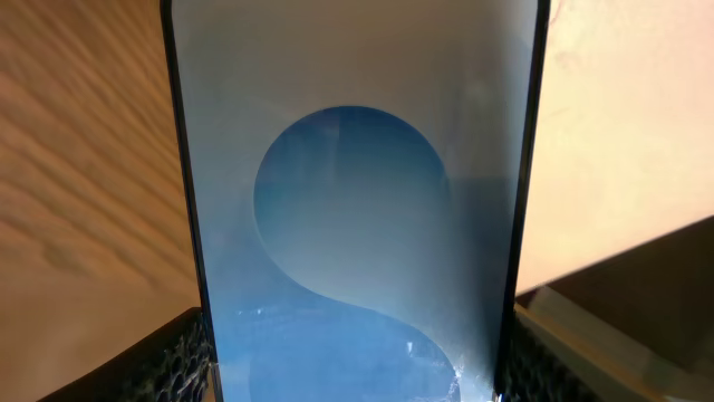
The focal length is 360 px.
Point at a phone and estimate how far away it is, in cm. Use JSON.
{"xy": [355, 104], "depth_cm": 7.6}
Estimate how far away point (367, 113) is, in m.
0.077
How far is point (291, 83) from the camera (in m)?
0.075
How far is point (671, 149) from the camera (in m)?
0.316
